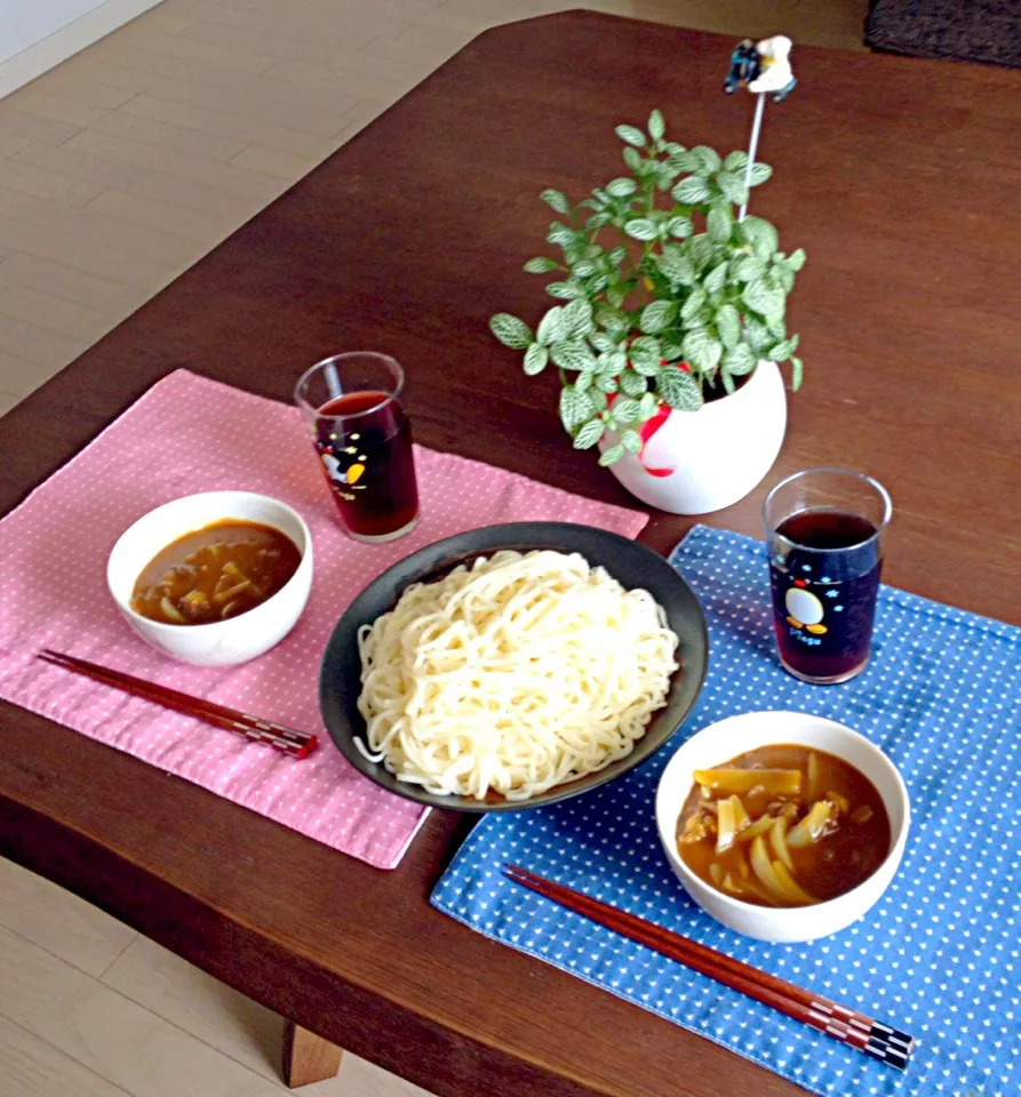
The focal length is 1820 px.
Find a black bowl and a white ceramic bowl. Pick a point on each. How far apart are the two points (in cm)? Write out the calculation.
Black bowl: at (487, 543), depth: about 107.4 cm
White ceramic bowl: at (750, 739), depth: about 93.9 cm
Difference across the image: about 17.1 cm
Depth difference = 107.4 - 93.9 = 13.5 cm
Straight-line distance = sqrt(difference across the image^2 + depth difference^2) = sqrt(17.1^2 + 13.5^2) = 21.8 cm
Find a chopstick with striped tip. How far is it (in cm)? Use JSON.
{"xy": [733, 975], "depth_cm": 88.3}
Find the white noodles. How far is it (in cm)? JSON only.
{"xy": [513, 675], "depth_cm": 97.0}
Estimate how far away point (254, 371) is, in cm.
129.2
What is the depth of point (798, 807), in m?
0.913
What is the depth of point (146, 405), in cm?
126.9
